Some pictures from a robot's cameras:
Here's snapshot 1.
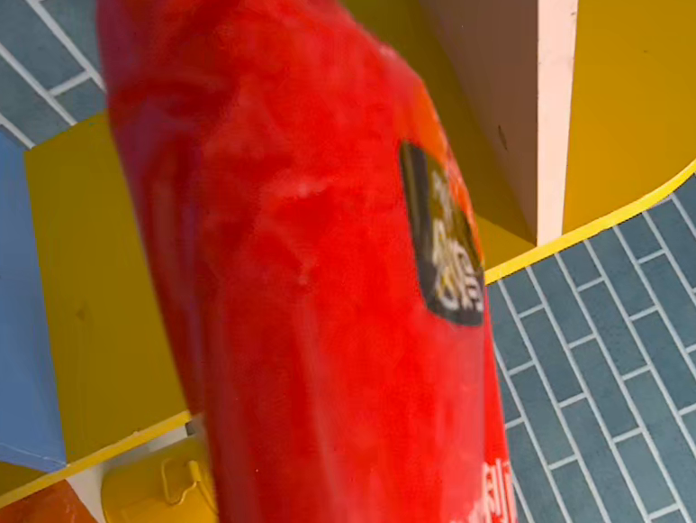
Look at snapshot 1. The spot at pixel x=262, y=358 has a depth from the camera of 61 mm.
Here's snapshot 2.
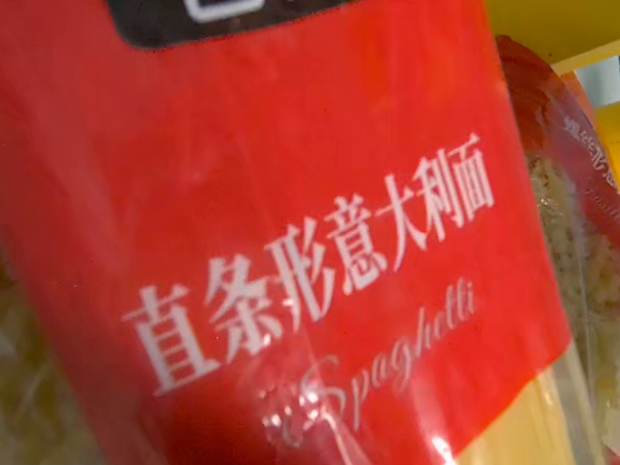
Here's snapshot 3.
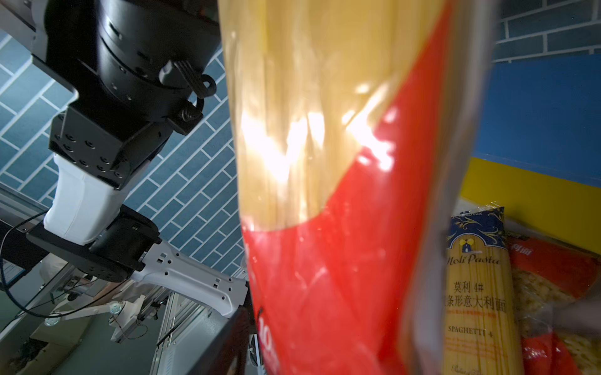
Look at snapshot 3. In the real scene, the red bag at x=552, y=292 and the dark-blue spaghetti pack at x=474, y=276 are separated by 75 mm, point to point.
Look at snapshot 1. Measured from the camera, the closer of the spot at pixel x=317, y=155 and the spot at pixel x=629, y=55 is the spot at pixel x=317, y=155.
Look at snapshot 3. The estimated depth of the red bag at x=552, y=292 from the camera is 249 mm.
